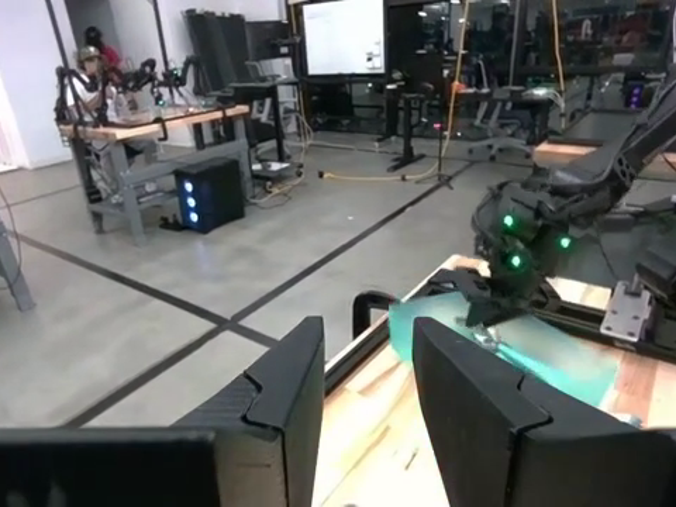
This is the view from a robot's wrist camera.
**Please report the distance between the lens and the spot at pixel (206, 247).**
3.23 m

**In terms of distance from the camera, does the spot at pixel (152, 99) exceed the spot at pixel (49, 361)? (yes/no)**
yes

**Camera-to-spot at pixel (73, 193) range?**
4.57 m

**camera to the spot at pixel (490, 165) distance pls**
4.64 m

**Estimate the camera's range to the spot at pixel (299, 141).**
5.45 m

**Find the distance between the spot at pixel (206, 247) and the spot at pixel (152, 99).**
1.24 m

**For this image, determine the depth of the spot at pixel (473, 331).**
0.65 m

